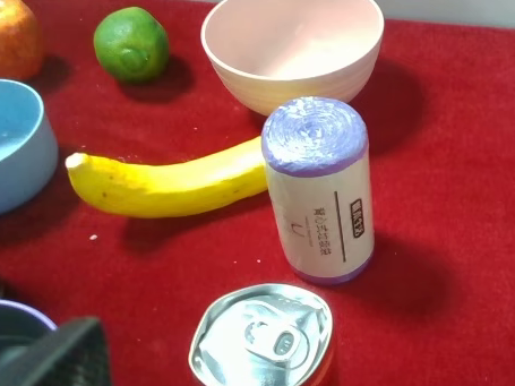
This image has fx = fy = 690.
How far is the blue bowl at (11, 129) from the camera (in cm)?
55.7
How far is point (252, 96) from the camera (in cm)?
54.0
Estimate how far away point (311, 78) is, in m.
0.514
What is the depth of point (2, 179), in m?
0.501
